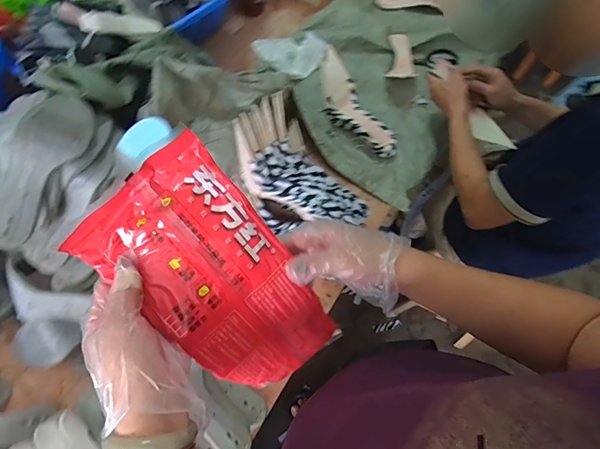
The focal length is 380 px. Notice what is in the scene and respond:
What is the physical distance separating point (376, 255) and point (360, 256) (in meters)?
0.018

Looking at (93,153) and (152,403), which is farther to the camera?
(93,153)

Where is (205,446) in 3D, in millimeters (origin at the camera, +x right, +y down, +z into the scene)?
(-146, 344, 582)

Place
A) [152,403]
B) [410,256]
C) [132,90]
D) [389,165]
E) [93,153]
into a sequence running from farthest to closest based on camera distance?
[389,165], [132,90], [93,153], [410,256], [152,403]

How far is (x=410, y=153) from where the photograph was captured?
2.997 ft

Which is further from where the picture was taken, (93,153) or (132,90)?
(132,90)

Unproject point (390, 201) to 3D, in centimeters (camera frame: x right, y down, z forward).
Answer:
(20.1, -5.1, 83.5)

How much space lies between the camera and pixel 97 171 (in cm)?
59.8

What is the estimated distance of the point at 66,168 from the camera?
569 millimetres

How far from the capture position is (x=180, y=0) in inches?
34.38

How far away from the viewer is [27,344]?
2.111ft

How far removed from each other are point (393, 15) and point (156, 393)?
46.74 inches

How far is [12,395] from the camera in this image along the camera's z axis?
2.106ft

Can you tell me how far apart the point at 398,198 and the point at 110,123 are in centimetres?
58.5

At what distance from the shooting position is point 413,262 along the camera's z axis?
0.404 metres

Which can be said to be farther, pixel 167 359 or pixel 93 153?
pixel 93 153

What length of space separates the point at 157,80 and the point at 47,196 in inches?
10.85

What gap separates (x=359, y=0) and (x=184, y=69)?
2.129ft

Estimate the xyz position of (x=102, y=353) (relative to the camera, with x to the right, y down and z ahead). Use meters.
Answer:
(-0.151, 0.099, 0.287)

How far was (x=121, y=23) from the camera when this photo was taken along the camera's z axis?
76.7 centimetres

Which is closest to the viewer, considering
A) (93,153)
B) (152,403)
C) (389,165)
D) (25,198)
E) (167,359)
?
(152,403)

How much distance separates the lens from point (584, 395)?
19.3 centimetres

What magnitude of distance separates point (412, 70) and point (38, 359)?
3.454 feet
